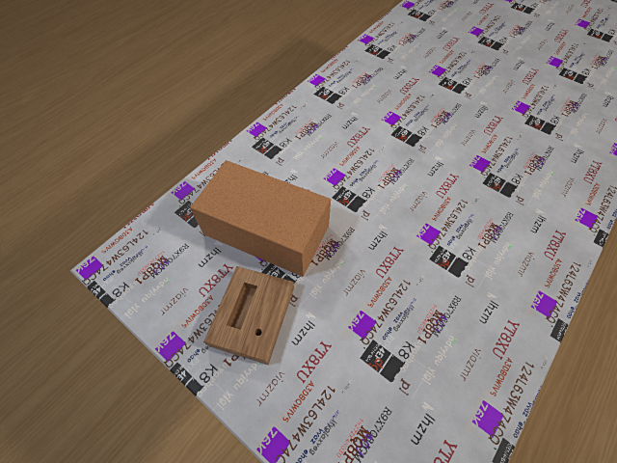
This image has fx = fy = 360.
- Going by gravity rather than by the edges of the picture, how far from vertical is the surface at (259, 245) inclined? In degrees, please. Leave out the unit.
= 0
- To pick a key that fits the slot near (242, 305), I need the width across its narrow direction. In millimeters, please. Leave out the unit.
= 18
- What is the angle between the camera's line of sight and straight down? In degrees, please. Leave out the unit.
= 31
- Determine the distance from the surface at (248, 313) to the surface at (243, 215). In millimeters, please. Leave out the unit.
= 114
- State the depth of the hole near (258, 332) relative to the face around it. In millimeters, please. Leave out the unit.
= 14
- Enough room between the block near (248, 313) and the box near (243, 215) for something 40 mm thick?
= No
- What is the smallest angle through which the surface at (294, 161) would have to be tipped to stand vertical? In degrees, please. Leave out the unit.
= 90
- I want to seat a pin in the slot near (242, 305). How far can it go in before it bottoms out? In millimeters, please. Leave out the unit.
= 13
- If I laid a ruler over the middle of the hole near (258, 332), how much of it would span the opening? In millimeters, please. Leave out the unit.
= 8
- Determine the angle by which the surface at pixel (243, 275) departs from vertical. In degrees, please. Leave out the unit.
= 90
